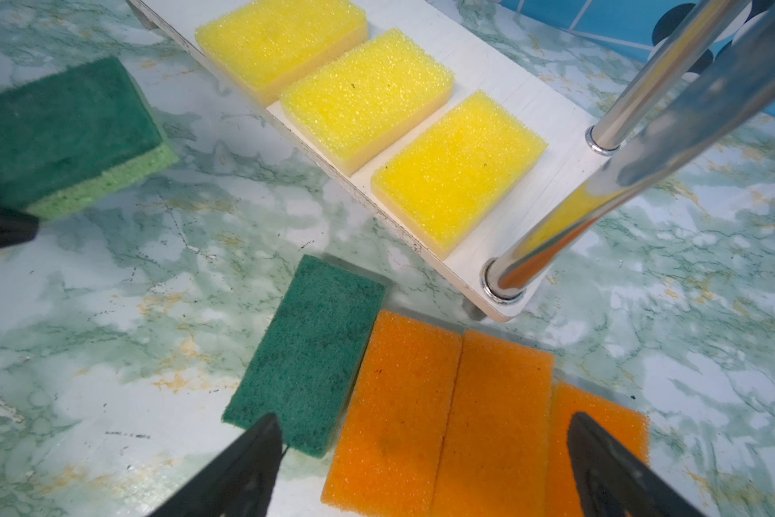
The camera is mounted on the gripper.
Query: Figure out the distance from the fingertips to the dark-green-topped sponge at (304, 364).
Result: approx 13.7 cm
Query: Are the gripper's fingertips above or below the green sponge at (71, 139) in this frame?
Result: below
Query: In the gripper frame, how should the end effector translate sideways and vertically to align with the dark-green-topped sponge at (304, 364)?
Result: left by 8.0 cm and down by 6.6 cm
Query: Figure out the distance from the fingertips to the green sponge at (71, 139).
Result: approx 21.8 cm
